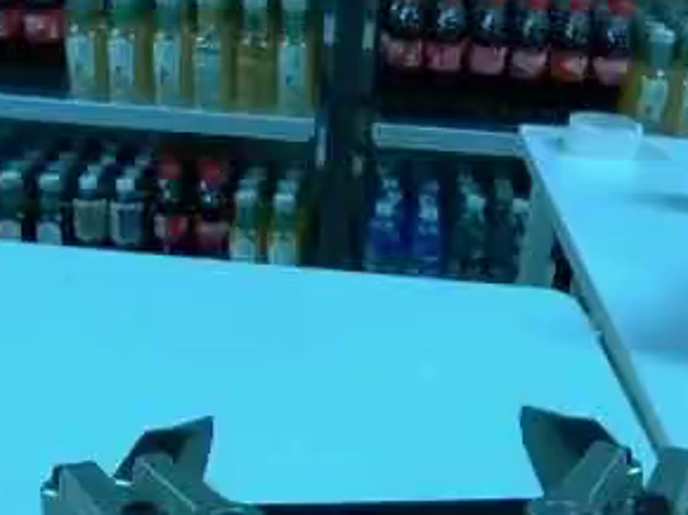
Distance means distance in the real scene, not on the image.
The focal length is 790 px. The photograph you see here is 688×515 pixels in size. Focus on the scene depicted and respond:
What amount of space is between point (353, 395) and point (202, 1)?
1071 millimetres

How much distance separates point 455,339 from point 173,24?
1.007m

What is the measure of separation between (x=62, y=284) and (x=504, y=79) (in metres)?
1.063

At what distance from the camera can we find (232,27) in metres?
1.440

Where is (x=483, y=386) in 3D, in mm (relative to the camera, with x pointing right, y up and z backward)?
(100, -92, -557)

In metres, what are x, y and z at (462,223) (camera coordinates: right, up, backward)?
(0.226, 0.065, -1.496)

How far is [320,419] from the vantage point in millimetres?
494

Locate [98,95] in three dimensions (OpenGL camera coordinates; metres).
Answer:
(-0.446, 0.294, -1.431)

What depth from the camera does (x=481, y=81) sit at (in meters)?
1.474

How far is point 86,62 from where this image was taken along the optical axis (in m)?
1.411

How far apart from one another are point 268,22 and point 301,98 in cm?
14.5

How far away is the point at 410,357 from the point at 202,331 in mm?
154

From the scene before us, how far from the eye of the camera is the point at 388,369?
22.08 inches

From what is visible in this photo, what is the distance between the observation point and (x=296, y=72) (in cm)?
139.8

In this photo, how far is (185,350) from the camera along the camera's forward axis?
0.548 m

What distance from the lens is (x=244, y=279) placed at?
65.9cm

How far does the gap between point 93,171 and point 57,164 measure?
74mm

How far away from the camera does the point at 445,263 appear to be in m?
1.535
